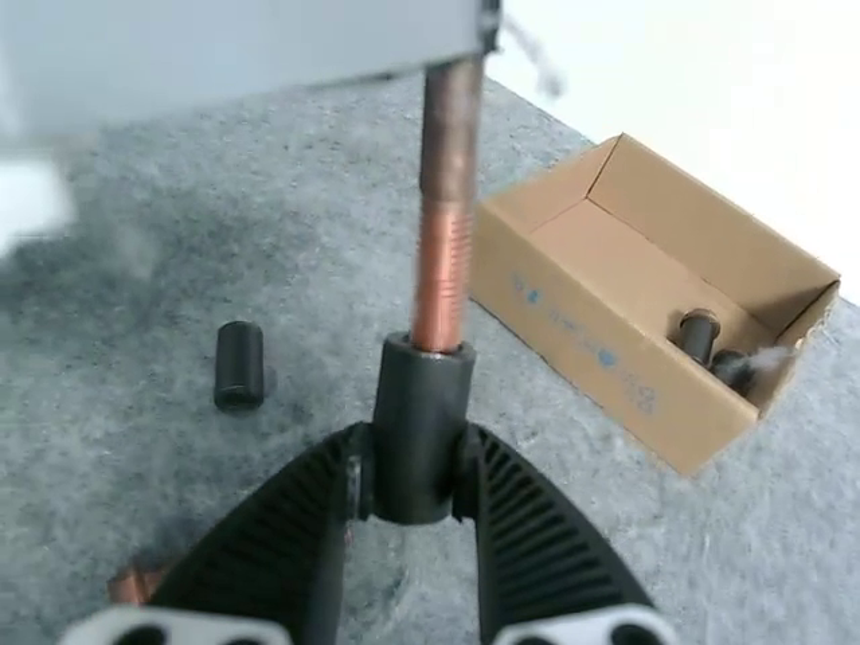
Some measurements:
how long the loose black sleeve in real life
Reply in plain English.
3.7 cm or so.
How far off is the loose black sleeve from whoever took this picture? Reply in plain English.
I'd say 23.4 cm.
